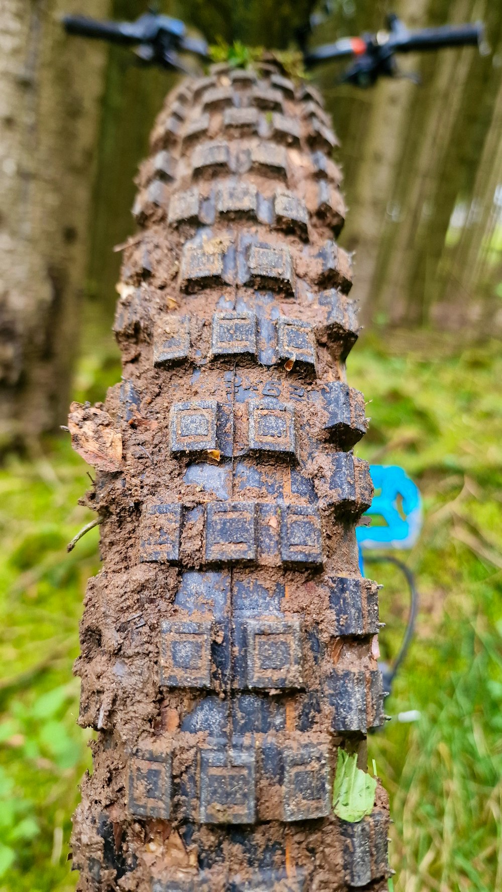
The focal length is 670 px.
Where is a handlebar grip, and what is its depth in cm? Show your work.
Pixel: (442, 37)
Endpoints: (396, 43), (483, 31)
Apparent size = sqrt((483 - 396)^2 + (43 - 31)^2) = 88 px
Physical size ≈ 14.4 cm
Distance from the camera = focal length * physical size / apparent size = 670 * 14.4 / 88 = 109.6 cm
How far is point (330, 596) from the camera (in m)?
0.588
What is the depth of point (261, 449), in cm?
60.7
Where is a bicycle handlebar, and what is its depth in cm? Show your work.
Pixel: (362, 48)
Endpoints: (66, 27), (480, 41)
Apparent size = sqrt((480 - 66)^2 + (41 - 27)^2) = 414 px
Physical size ≈ 67.6 cm
Distance from the camera = focal length * physical size / apparent size = 670 * 67.6 / 414 = 109.4 cm
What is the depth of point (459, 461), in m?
1.417
